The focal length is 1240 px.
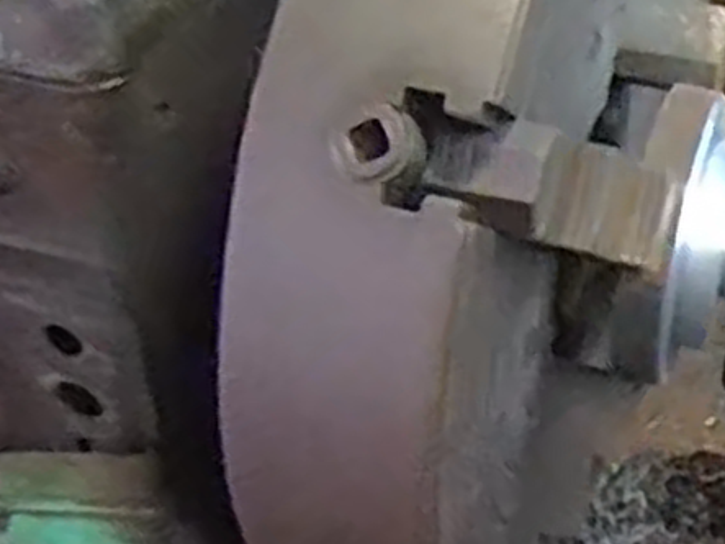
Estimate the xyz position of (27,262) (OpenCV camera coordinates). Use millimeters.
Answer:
(-173, -5, 667)

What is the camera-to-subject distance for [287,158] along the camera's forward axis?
0.509m

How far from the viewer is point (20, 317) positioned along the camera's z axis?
0.696 metres

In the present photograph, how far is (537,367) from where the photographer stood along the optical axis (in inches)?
26.15

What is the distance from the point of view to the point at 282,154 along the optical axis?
0.510m

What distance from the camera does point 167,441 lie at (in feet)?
2.382

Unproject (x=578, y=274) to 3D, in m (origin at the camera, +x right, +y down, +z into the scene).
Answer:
(0.131, 0.002, 0.735)

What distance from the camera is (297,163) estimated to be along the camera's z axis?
1.665 ft

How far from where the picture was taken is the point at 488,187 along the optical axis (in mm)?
508

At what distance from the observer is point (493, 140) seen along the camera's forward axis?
20.12 inches

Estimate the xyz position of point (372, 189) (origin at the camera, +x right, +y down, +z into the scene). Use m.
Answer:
(0.005, -0.033, 0.499)

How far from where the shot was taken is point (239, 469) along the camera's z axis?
56.1cm
